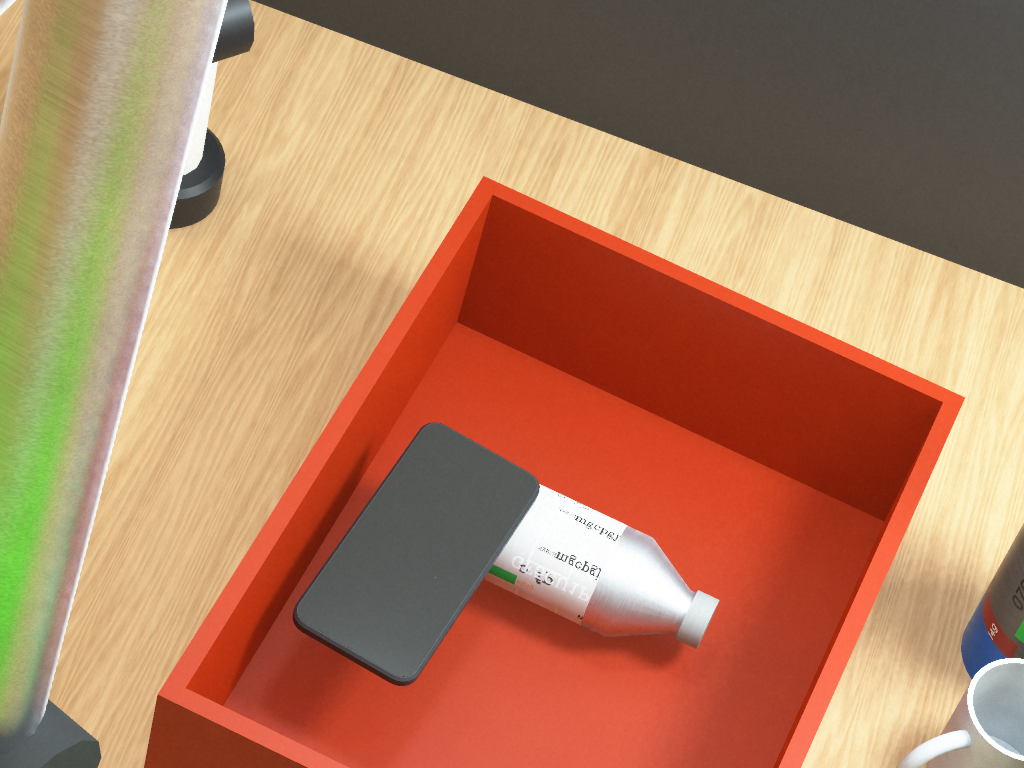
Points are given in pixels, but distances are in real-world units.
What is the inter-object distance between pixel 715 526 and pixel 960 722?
20.3cm

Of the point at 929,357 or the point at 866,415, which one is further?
the point at 929,357

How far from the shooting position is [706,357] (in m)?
1.77

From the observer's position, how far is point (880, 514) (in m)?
1.81

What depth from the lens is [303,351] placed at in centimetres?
181.1

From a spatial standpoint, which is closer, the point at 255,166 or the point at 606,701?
the point at 606,701

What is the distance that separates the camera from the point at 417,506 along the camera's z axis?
5.479 feet

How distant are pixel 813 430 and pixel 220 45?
15.94 inches

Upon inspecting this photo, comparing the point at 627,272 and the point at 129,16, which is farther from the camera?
the point at 627,272

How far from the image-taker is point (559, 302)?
1.79 meters

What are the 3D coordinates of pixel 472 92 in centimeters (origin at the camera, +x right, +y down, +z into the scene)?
(-2.5, -18.6, 196.4)

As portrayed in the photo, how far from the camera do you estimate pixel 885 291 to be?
1926 mm

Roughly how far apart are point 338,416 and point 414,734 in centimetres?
17.8

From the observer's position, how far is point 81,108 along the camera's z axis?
1.06 metres

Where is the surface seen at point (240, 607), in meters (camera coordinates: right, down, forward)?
(-0.138, 0.113, 1.563)

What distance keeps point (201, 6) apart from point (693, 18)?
864mm

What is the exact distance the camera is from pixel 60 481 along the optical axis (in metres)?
1.21
